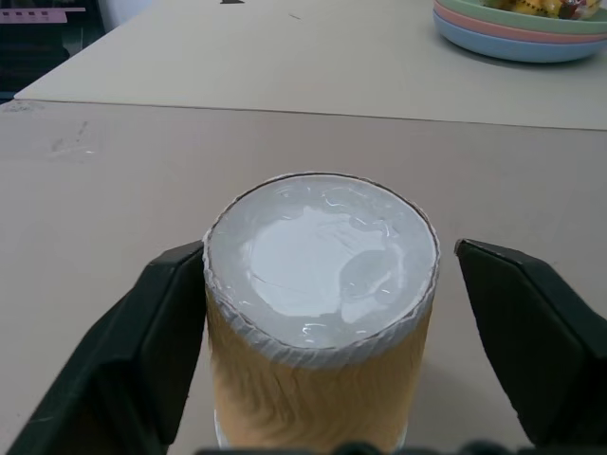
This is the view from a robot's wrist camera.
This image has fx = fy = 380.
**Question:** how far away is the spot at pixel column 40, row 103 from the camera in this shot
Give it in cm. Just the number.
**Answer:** 31.3

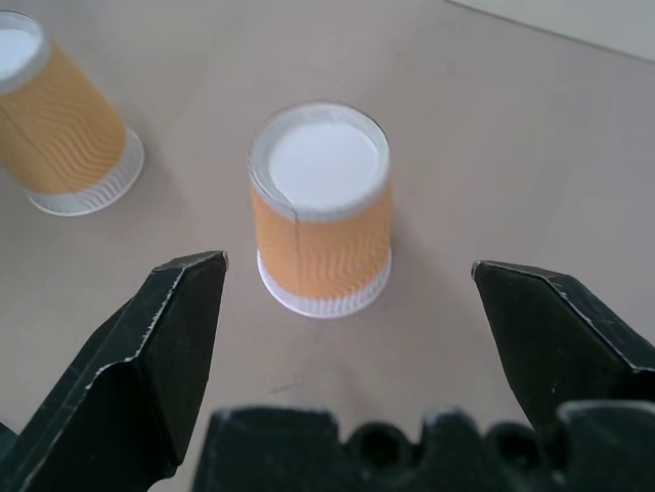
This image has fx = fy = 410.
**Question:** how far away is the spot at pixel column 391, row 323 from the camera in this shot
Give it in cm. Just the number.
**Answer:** 20.9

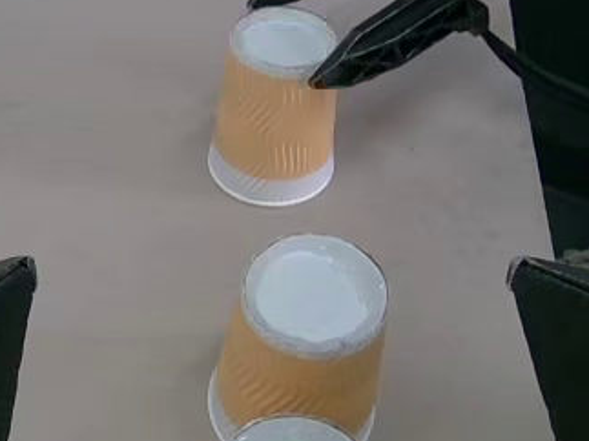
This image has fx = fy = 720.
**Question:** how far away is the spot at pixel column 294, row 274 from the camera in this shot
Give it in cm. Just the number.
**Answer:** 25.6

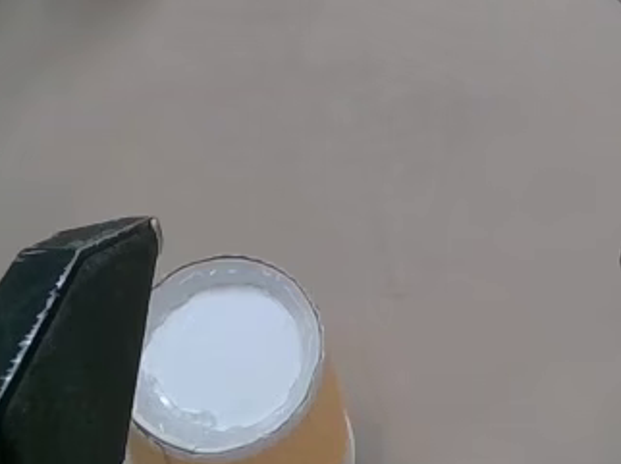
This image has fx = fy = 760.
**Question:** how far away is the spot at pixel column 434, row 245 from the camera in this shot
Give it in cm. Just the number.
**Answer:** 30.0

